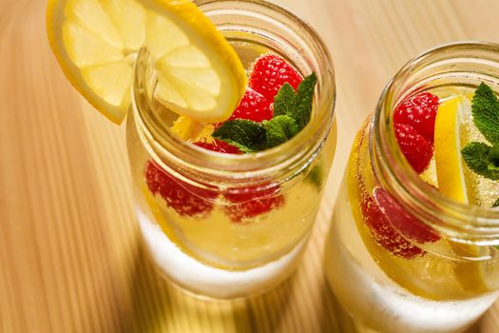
<question>I'd like to know the distance between the green mint sprig at (278,125) and the red raspberry at (179,192).</question>
<answer>The distance is about 4.0 cm.</answer>
<question>From the camera, how far is the green mint sprig at (278,125)?</question>
<answer>I'd say 34.1 cm.</answer>
<question>How far does the red raspberry at (179,192) extend at its longest?</question>
<answer>Roughly 2.4 cm at its longest.</answer>
<question>What distance is the red raspberry at (179,192) from the camera at?</question>
<answer>Depth: 35.0 cm.</answer>
